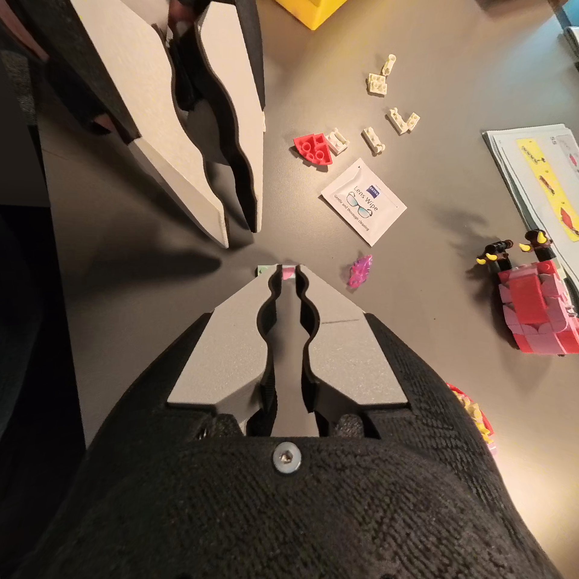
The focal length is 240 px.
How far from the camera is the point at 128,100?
0.297 ft

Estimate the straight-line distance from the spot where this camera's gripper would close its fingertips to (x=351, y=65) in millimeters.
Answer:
203

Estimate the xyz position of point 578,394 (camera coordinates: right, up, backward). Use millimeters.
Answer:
(234, -85, -197)

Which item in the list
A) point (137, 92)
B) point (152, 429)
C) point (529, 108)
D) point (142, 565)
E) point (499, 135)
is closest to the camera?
point (142, 565)

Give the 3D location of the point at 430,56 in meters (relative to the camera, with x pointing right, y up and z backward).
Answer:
(0.142, 0.234, -0.243)

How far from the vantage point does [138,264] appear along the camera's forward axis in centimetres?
14.2

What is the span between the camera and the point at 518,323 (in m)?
0.18

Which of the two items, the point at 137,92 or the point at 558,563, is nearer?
the point at 137,92

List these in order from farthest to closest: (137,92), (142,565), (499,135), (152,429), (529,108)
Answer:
(529,108), (499,135), (137,92), (152,429), (142,565)

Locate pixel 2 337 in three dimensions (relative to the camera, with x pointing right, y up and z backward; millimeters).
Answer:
(-197, -33, -167)

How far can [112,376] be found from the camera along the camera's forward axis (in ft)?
0.42

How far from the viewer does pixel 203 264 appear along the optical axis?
0.15 meters

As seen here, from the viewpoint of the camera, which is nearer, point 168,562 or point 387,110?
point 168,562

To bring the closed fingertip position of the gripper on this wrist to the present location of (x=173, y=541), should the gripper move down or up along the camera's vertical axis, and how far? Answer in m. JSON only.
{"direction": "down", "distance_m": 0.055}

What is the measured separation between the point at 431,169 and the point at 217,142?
0.593 ft

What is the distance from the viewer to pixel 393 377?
7.1 cm

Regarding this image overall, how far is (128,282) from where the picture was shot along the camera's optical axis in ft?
0.46

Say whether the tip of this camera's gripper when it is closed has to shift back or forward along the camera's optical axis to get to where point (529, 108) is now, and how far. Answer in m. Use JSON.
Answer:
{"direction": "forward", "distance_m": 0.111}

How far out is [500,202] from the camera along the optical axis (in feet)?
0.73

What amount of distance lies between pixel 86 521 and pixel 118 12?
0.472ft

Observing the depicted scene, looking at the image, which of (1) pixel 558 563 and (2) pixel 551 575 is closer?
(2) pixel 551 575

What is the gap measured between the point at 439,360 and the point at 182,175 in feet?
0.65

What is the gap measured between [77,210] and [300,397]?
0.560 feet

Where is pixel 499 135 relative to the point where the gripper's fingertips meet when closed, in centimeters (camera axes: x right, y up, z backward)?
(20.7, 13.8, -8.5)

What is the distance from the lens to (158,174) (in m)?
0.11

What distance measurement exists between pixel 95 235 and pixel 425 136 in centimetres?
26.9
